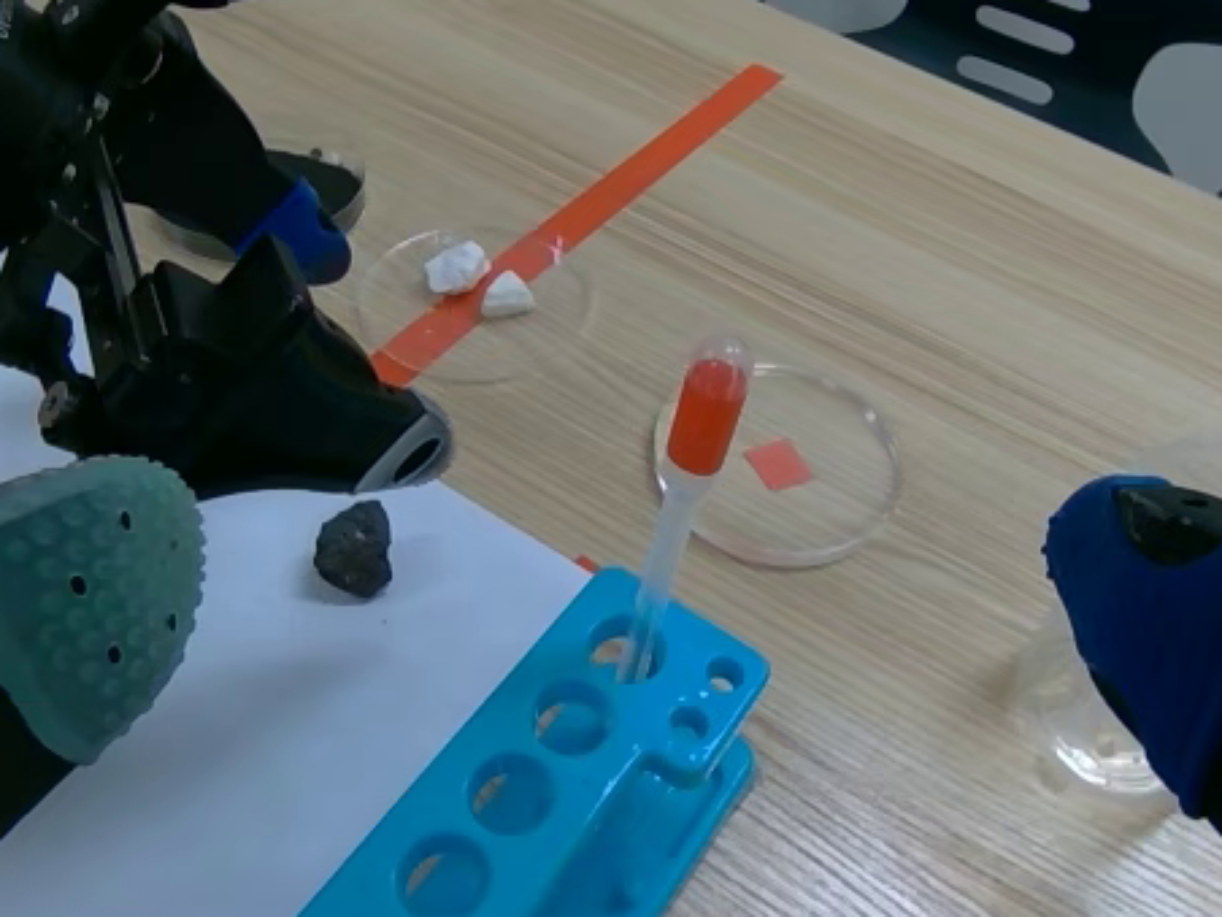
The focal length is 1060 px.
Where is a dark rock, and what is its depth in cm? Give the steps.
Position in the image: (352, 542)
Opposite edges: (314, 549), (387, 549)
Size in the image = 387 - 314 = 73 px
True size ≈ 2.2 cm
Depth = focal length × true size / size in the image = 1060 × 2.2 / 73 = 31.9 cm
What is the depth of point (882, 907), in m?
0.30
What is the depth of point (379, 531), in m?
0.33
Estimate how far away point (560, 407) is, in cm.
39.9
